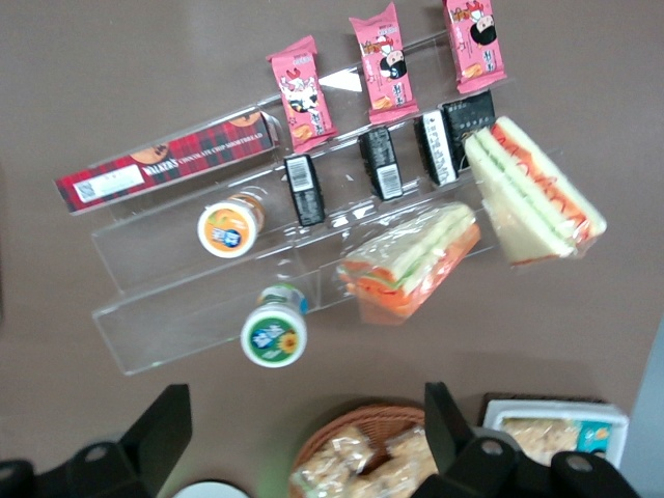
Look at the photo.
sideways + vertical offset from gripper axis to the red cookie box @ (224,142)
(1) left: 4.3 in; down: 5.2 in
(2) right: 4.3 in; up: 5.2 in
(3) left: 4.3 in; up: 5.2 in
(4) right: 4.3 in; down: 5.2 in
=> 3
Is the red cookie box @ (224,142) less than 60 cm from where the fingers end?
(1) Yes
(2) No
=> 1
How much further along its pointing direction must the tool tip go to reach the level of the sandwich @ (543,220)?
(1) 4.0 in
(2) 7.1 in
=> 2
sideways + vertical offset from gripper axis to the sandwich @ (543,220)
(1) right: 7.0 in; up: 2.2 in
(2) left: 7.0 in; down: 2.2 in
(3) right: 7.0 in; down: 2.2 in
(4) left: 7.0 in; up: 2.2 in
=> 1
